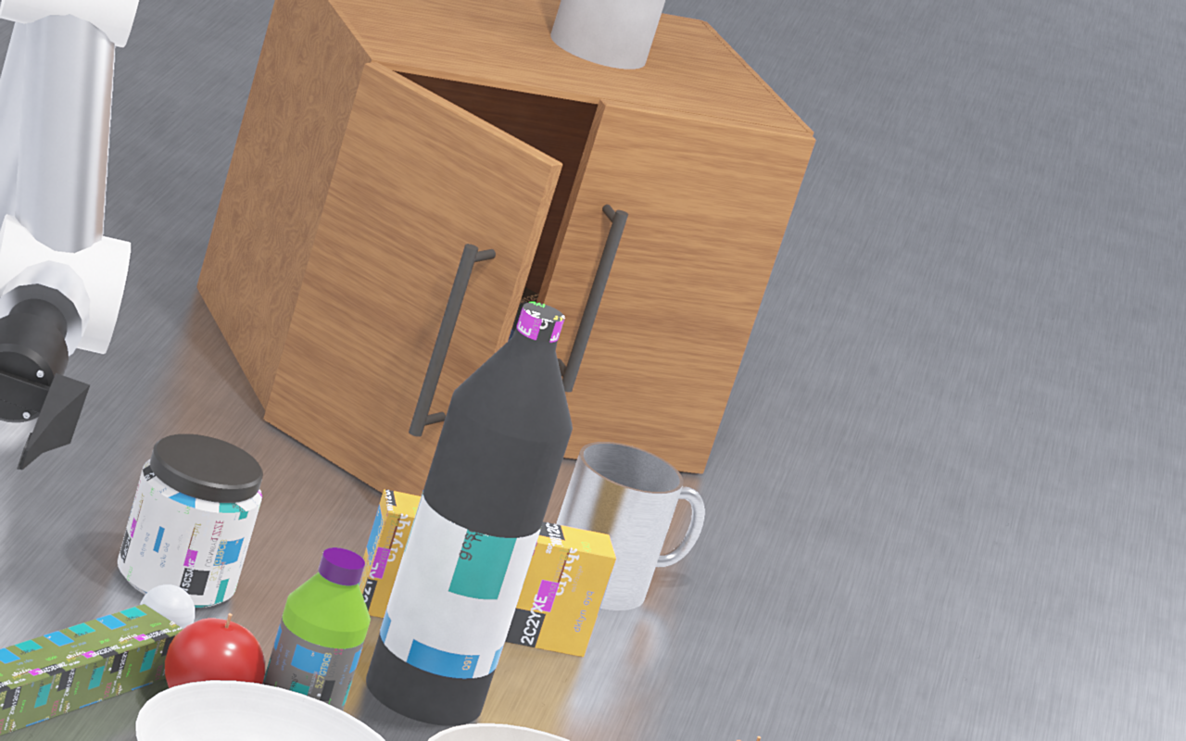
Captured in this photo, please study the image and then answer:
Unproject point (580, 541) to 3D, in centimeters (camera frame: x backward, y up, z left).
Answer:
(-272.6, -12.9, 0.9)

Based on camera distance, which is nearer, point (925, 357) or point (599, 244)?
point (599, 244)

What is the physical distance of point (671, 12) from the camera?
4433 millimetres

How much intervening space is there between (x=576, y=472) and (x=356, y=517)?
0.595 ft

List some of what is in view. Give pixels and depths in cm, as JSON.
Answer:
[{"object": "bottle", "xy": [321, 632], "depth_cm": 246.2}]

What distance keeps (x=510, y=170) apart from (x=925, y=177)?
4.623 feet

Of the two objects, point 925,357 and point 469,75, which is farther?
point 925,357

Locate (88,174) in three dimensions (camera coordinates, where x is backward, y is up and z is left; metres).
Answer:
(-2.662, 0.145, 0.373)

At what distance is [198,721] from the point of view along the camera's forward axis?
7.988 ft

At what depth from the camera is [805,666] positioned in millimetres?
2851

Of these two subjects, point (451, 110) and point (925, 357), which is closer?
point (451, 110)

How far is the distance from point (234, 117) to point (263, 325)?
64.7 cm

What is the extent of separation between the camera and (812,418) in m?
3.34

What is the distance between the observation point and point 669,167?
2985 mm

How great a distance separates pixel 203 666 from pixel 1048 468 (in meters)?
1.17

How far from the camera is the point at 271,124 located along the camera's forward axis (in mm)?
3065

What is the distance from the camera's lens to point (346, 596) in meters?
2.47

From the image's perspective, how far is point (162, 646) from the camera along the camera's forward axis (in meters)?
2.50
